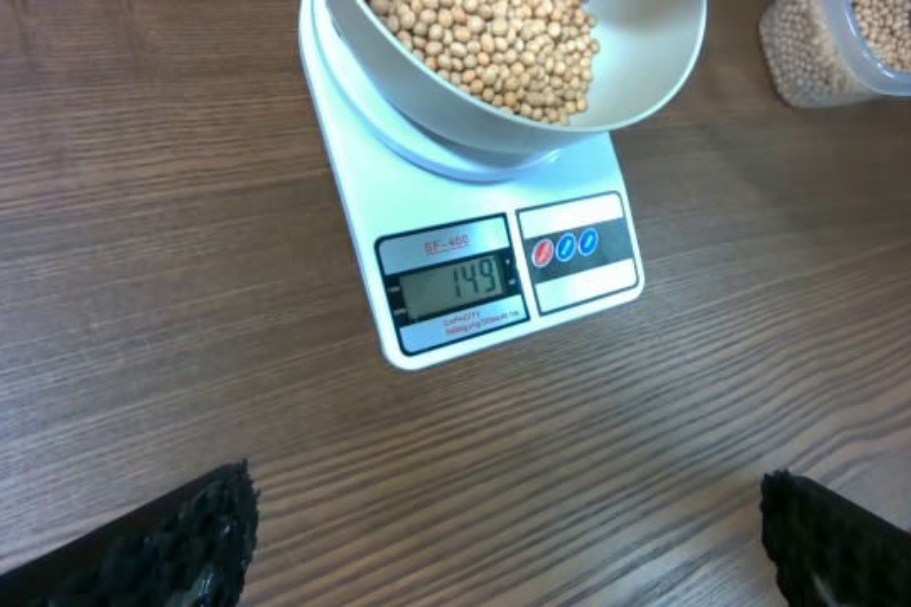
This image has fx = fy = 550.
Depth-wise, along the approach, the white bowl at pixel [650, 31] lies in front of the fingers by 8.6 inches.
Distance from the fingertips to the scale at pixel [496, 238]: 7.4 inches.
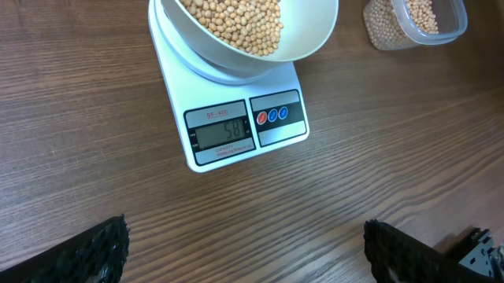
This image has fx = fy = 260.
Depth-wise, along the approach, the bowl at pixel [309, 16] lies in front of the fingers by 8.6 inches.
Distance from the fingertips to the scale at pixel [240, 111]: 7.3 inches.
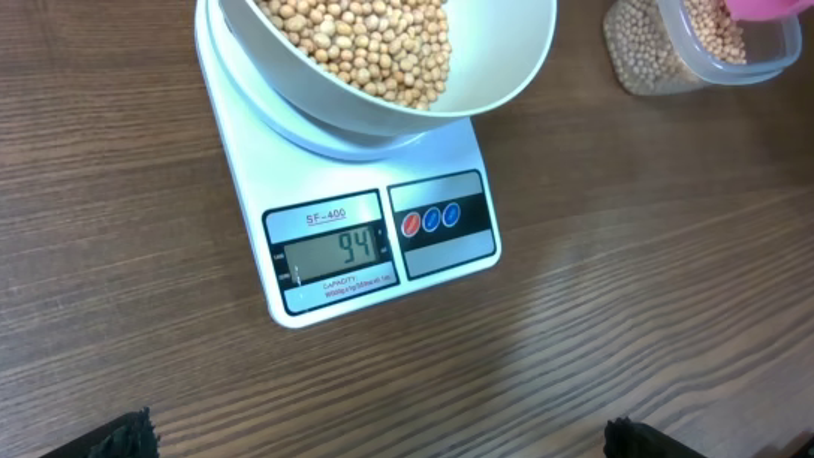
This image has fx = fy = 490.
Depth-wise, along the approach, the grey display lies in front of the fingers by 6.6 inches.
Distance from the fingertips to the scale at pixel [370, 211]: 7.4 inches.
